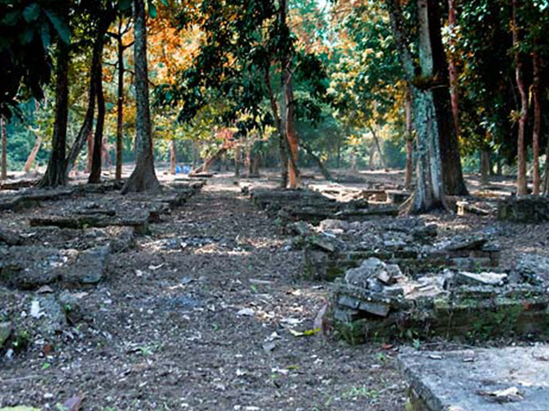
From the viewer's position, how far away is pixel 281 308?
549 centimetres

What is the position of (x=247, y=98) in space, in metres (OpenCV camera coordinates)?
(-0.69, -2.73, 15.04)

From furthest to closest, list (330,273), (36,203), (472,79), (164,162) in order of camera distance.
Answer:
(164,162) → (472,79) → (36,203) → (330,273)

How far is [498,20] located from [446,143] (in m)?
4.73

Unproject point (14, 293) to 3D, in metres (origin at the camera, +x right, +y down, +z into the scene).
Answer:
(-2.14, 0.72, 4.74)

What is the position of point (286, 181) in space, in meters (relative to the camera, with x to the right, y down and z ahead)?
(0.44, -0.92, 22.72)

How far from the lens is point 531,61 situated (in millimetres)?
16757

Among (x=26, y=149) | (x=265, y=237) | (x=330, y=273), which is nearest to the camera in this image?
(x=330, y=273)

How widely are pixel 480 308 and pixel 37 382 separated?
3097 millimetres

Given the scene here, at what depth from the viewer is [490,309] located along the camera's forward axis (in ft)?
14.8

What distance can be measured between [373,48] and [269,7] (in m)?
11.7

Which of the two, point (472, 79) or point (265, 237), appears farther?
point (472, 79)

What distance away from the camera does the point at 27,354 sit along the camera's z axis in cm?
400

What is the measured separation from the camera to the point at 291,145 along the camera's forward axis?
21.1 meters

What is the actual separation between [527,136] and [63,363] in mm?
18475

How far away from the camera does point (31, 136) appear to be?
162 ft

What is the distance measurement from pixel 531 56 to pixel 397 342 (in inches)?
530

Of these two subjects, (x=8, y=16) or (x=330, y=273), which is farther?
(x=330, y=273)

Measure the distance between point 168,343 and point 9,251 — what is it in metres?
2.84

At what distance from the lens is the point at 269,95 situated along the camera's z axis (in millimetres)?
18975

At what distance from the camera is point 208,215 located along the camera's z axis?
44.4 feet

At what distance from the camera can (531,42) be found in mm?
14357

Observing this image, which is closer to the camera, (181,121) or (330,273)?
(330,273)
